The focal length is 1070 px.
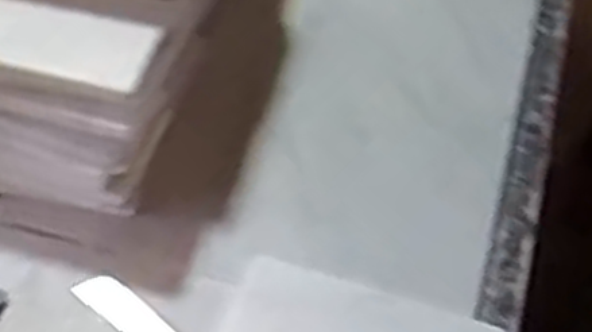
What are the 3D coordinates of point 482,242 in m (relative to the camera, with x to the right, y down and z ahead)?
(0.116, 0.048, 0.692)

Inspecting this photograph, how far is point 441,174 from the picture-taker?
71.9 centimetres

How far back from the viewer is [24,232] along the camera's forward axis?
0.681 m

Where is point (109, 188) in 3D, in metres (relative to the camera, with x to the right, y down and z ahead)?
(-0.112, 0.014, 0.642)

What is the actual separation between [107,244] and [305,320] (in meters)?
0.133

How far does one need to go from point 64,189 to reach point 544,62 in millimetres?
366

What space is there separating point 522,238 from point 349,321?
0.456 feet

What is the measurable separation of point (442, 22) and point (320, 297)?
248 mm

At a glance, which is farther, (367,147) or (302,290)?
(367,147)

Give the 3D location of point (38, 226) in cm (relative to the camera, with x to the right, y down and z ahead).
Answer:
(-16.7, 3.9, 68.4)

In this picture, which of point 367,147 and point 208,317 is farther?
point 367,147

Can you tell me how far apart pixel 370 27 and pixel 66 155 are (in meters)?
0.260

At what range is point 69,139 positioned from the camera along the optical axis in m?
0.619

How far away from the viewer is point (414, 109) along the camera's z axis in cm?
74.4

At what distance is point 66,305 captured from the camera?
64.3cm

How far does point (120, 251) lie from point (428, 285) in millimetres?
190

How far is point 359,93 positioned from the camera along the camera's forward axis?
2.449 feet

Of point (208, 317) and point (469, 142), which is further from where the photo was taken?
point (469, 142)

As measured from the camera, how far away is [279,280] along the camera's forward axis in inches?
25.90

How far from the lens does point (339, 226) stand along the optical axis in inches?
27.13

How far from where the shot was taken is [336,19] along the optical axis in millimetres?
780
